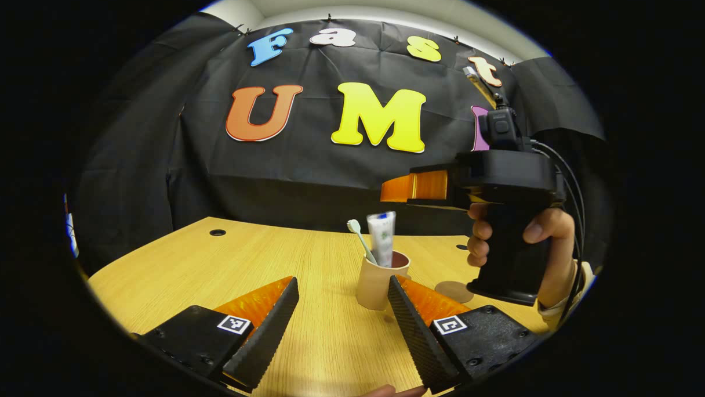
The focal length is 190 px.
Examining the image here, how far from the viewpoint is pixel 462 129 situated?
2.076 feet

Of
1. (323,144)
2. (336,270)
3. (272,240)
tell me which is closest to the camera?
(336,270)

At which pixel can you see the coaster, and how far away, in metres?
(454, 291), 0.289 metres

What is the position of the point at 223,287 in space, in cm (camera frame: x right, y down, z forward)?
(-21.8, 16.7, 22.3)

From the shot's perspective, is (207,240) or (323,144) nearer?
(207,240)

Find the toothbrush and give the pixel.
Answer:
[360,239]

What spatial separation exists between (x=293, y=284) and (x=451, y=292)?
12.72 inches

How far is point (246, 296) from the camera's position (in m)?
0.092

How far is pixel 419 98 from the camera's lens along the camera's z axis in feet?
1.985

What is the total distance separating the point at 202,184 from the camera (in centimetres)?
55.5

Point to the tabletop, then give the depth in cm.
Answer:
(210, 264), 27.1 cm

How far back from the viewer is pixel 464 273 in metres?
0.362

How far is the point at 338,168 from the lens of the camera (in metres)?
0.603

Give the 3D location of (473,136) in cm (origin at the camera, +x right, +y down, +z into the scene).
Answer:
(52.9, -31.1, 64.1)

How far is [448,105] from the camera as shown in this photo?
0.621m

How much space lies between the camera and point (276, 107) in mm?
567

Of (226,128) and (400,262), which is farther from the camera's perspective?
(226,128)

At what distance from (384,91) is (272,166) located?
519 millimetres

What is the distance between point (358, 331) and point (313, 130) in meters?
0.633

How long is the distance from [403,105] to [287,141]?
0.452 metres

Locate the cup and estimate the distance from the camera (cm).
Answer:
(375, 282), 24.1 cm
